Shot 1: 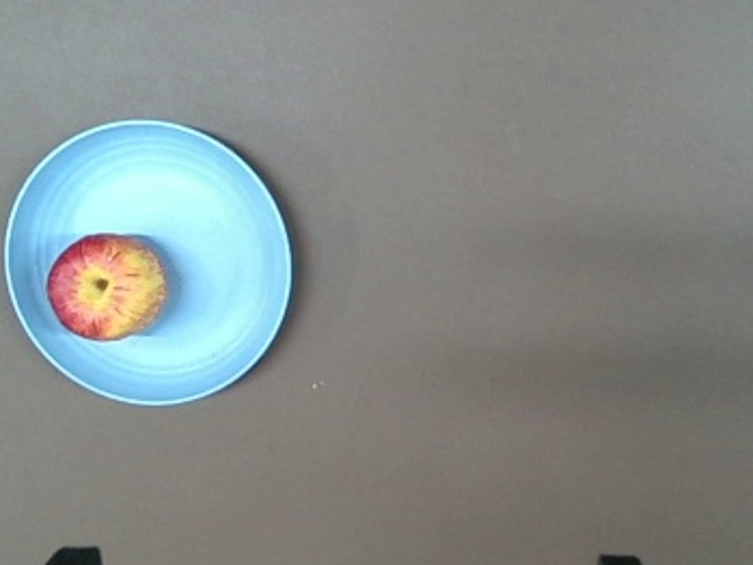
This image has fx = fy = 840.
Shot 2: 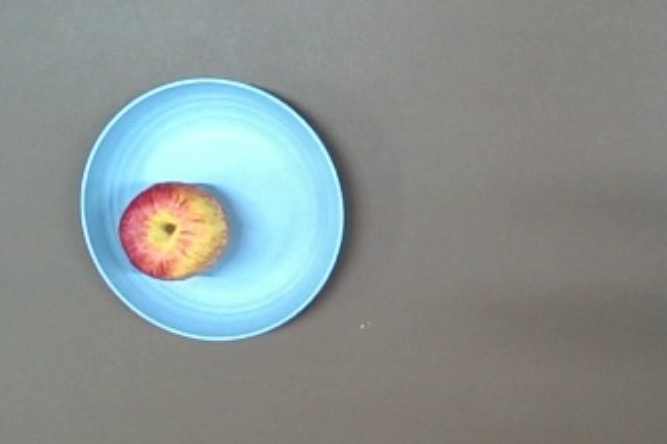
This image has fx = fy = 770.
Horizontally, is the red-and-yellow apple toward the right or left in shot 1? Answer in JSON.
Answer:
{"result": "left"}
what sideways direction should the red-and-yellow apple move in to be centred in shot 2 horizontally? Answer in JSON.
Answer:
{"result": "right"}
